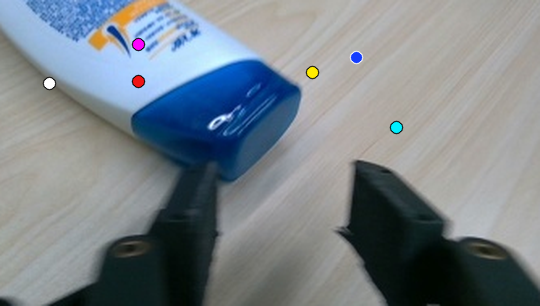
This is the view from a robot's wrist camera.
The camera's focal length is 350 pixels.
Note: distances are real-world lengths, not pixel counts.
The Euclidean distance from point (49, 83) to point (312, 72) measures 125 millimeters.
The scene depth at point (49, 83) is 155 millimeters.
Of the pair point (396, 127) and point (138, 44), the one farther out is point (396, 127).
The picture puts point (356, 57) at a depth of 189 millimeters.
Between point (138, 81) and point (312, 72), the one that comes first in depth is point (138, 81).
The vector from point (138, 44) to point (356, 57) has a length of 113 millimeters.
